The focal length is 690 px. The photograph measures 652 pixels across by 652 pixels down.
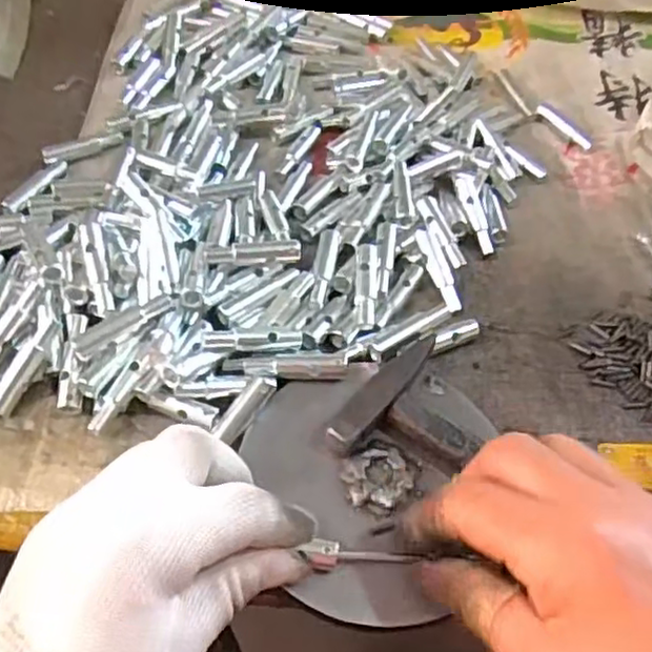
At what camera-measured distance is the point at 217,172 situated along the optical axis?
440 millimetres

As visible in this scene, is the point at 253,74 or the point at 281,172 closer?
the point at 281,172

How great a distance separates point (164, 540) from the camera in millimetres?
236

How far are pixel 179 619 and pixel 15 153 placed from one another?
1.111 feet

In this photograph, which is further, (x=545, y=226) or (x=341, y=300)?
(x=545, y=226)

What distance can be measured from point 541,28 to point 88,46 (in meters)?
0.36

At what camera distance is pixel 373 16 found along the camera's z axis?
21.76 inches

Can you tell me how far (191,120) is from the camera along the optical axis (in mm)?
466

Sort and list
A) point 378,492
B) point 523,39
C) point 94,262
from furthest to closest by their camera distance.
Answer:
point 523,39 → point 94,262 → point 378,492

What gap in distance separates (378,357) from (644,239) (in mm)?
210

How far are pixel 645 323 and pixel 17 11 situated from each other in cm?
50.7

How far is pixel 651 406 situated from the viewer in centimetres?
36.5

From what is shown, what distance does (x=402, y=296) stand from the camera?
0.39 metres

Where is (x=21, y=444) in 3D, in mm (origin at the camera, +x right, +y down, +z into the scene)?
(-142, 55, 323)

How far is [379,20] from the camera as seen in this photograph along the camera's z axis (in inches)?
21.84

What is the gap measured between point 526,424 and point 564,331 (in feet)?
0.23

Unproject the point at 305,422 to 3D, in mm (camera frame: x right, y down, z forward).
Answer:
(-10, 47, 336)

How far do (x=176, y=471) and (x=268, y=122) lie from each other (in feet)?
0.93

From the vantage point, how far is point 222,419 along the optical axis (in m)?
0.32

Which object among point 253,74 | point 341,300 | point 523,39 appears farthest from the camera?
point 523,39

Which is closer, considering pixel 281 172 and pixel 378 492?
pixel 378 492

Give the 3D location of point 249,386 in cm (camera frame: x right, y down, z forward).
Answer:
(-3.6, 2.9, 33.1)

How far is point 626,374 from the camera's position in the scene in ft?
1.23
